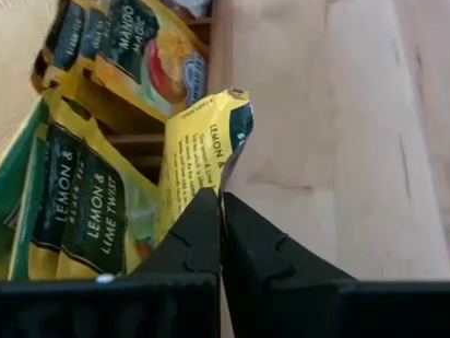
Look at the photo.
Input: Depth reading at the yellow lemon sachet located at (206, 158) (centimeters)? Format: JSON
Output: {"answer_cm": 11.8}
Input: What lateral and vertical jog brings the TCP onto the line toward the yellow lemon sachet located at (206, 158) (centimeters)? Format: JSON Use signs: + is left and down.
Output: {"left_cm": 0.4, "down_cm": -1.1}
